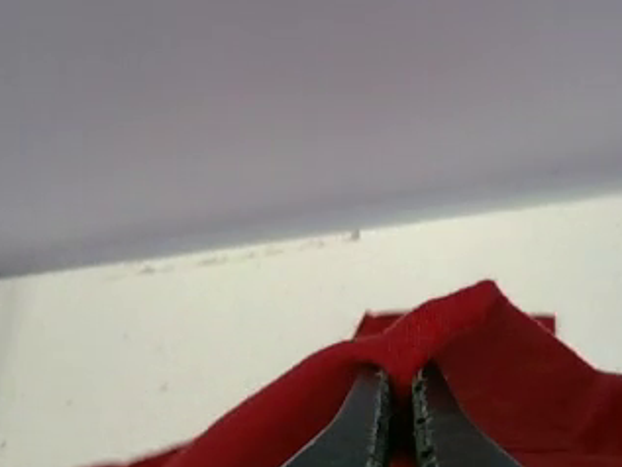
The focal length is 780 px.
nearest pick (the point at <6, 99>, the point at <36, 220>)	The point at <6, 99>.
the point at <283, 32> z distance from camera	65 cm.
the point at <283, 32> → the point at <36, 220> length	37 cm.
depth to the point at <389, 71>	67 cm.
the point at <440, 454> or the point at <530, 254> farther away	The point at <530, 254>.
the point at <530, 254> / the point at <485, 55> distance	20 cm.
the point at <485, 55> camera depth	65 cm.
